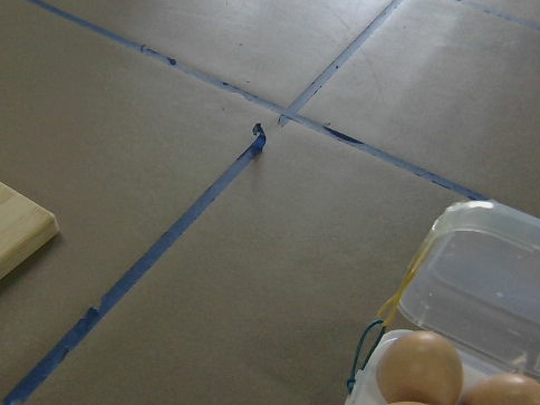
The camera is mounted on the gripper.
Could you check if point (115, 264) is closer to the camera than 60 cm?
Yep
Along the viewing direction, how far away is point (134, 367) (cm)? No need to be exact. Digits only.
30
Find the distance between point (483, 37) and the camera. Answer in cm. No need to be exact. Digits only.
67
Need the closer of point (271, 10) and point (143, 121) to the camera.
point (143, 121)
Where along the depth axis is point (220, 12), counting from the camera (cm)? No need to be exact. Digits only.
62
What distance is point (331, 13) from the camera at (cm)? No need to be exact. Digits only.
66
